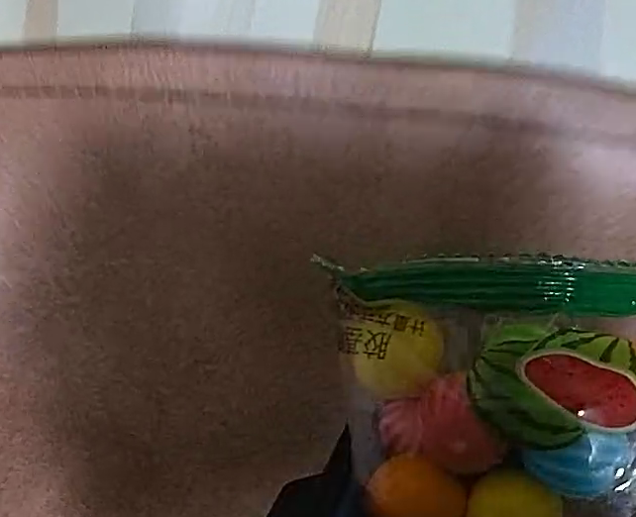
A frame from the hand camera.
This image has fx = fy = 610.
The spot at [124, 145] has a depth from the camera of 12.8 cm.
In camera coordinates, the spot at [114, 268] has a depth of 12.9 cm.
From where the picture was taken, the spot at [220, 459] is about 12.7 cm away.
